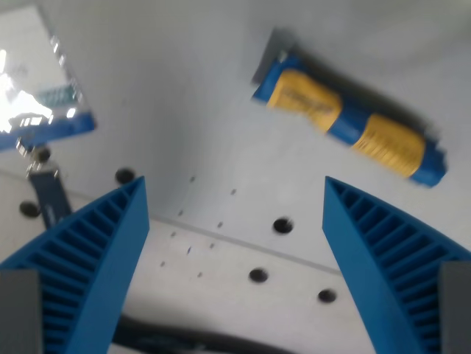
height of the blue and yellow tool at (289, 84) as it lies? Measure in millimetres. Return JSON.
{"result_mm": 34}
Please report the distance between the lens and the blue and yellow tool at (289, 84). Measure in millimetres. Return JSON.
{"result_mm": 302}
